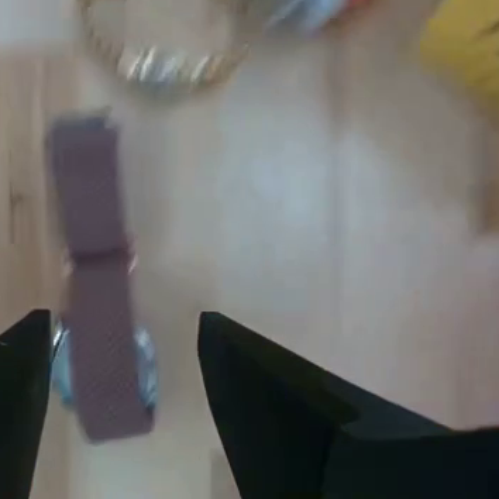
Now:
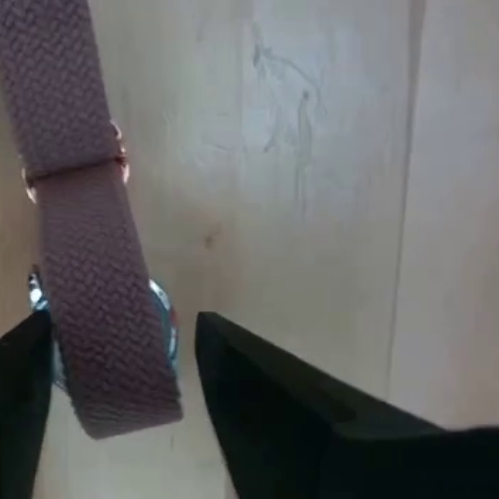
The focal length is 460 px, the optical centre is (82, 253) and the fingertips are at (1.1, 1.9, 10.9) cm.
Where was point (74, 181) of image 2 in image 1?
[97, 265]
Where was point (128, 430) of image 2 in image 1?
[117, 439]
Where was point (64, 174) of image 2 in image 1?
[92, 259]
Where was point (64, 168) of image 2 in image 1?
[92, 254]
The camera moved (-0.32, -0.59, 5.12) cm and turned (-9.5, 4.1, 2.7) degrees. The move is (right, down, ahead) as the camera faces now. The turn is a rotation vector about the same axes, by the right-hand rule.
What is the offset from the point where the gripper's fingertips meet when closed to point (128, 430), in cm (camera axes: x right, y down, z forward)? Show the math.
Same point in image 1: (117, 439)
Lens distortion: small
With the camera's turn undone = (117, 439) rotated by (9.5, -4.1, -2.7) degrees = (90, 354)
Disparity in y = 354 - 430 = -76 px
Pixels from centre = 354 - 253 = 101 px
Depth = (focal length * move down - pixels from centre * move ahead) / disparity = (460 * (-0.59) - 101 * 5.12) / (-76) = (-271.4 - 517.12) / (-76) = -788.52 / (-76) = 10.4 cm
Right of the camera = (x - centre x) * depth / focal length = (128 - 82) * 10.4 / 460 = 1.0 cm
Down from the camera = (y - centre y) * depth / focal length = (430 - 253) * 10.4 / 460 = 4.0 cm
From the fingertips = (right, down, depth) - fingertips = (1.0, 4.0, 10.4) - (1.1, 1.9, 10.9) = (-0.1, 2.1, -0.5) cm
Would the fingertips close on that exact spot? no
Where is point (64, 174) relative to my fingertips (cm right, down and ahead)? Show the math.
Same point in image 1: (92, 259)
Lens distortion: small
With the camera's turn undone = (92, 259) rotated by (9.5, -4.1, -2.7) degrees = (57, 182)
Disparity in y = 182 - 174 = 8 px, too small to triangulate
Depth ~ 10.9 cm
Right of the camera = (x - centre x) * depth / focal length = (64 - 82) * 10.9 / 460 = -0.4 cm
Down from the camera = (y - centre y) * depth / focal length = (174 - 253) * 10.9 / 460 = -1.9 cm
From the fingertips = (right, down, depth) - fingertips = (-0.4, -1.9, 10.9) - (1.1, 1.9, 10.9) = (-1.5, -3.8, 0.0) cm
Would the fingertips close on that exact spot? no
